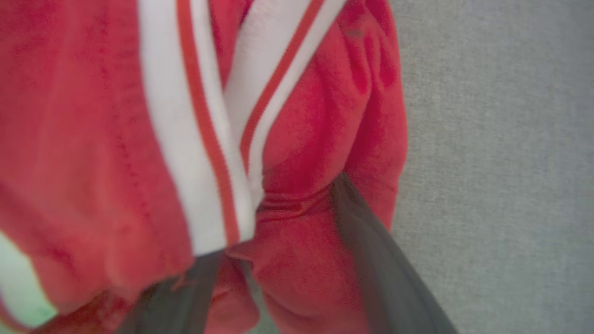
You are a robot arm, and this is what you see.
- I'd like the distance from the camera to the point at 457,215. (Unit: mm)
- 98 mm
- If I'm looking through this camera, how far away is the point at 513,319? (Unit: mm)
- 102 mm
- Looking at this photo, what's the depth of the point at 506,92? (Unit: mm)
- 99 mm
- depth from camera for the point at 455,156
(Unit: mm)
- 97 mm
